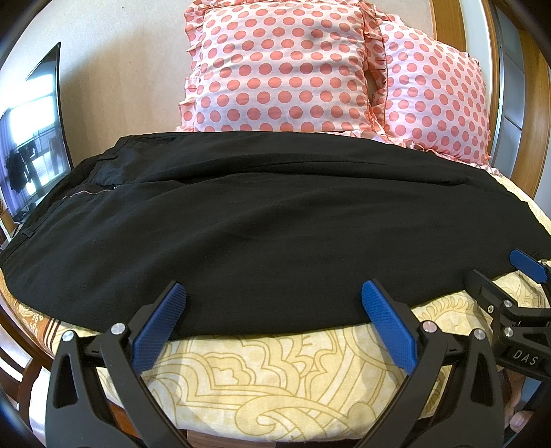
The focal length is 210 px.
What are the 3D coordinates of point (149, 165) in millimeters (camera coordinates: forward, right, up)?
(268, -187, 89)

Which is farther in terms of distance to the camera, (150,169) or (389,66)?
(389,66)

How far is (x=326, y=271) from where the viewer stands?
124 millimetres

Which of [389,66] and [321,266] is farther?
[389,66]

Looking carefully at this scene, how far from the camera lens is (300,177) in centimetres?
22.7

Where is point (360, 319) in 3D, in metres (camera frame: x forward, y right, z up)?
(0.098, 0.045, -0.050)

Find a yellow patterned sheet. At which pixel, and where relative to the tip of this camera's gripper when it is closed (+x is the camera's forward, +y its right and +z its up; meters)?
(275, 378), offset (-0.054, 0.000, -0.033)

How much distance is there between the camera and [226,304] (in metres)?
0.104

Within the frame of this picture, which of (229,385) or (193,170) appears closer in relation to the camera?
(229,385)

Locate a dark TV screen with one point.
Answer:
(34, 138)

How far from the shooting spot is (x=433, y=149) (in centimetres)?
38.4

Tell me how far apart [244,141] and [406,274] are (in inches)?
11.43

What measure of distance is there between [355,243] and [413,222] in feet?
0.236

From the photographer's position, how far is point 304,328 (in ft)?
0.315

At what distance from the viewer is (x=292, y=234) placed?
0.151m

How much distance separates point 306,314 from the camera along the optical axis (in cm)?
10.1

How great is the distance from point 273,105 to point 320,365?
1.449ft

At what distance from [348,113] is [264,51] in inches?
9.17

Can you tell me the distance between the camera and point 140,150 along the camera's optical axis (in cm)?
32.7
